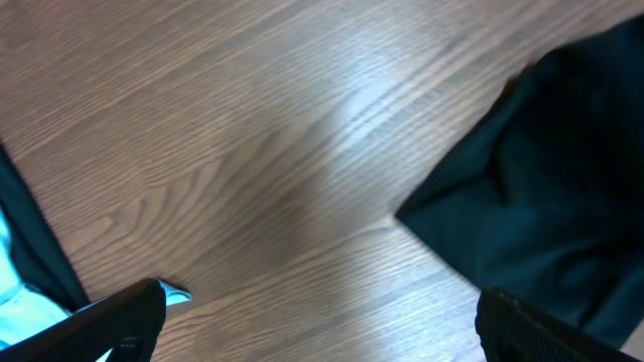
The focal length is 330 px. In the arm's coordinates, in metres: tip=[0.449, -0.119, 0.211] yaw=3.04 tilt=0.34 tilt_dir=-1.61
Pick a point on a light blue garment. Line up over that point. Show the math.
Light blue garment: at (30, 313)
Going straight down, the gripper lands at: (326, 189)
Gap right in the image ≈ -0.279 m
Gap up in the image ≈ -0.120 m
Image right, in the arm's axes = (cos(yaw), sin(yaw)) = (cos(3.04), sin(3.04)) = (-0.995, 0.101)
Image up, in the arm's axes = (-sin(yaw), cos(yaw)) = (-0.101, -0.995)
Move = gap right × image right + gap up × image up = -0.279 × (-0.995, 0.101) + (-0.120) × (-0.101, -0.995) = (0.290, 0.091) m
New position = tip + move = (0.449, -0.119) + (0.290, 0.091) = (0.739, -0.028) m
Length of the move = √(0.290² + 0.091²) = 0.304 m
Already lined up (within 0.02 m)? 0.304 ≥ 0.02, so no
